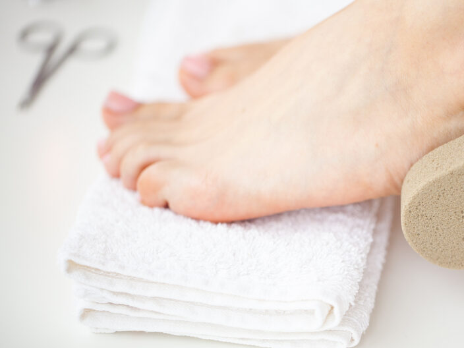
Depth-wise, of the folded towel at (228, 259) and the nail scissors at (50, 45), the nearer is the folded towel.
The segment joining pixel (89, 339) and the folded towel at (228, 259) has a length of 100 mm.
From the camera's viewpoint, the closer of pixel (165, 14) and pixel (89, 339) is pixel (89, 339).
